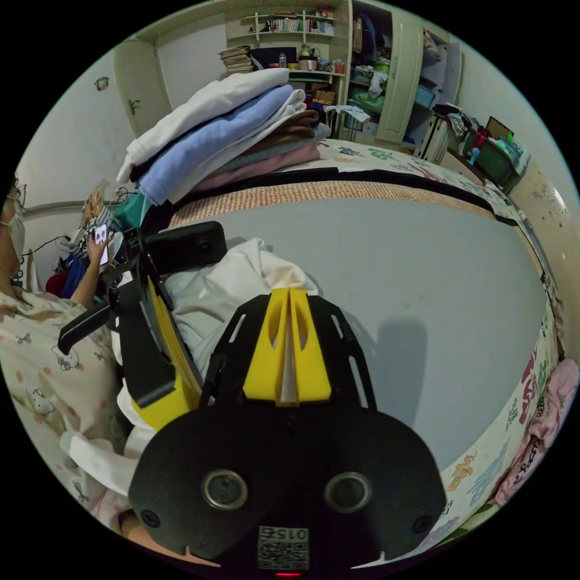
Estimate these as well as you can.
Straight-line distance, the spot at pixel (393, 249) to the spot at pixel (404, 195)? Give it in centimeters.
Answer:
33
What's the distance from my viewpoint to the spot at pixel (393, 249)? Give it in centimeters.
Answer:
35
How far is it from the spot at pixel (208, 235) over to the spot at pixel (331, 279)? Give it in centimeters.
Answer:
25
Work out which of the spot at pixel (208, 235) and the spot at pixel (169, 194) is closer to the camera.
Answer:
spot at pixel (208, 235)
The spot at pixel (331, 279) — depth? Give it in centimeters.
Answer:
32
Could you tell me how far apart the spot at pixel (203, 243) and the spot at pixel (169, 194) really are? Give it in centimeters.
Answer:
26
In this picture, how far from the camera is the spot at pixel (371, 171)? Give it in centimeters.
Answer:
52
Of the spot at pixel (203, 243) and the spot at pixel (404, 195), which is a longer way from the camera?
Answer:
spot at pixel (404, 195)
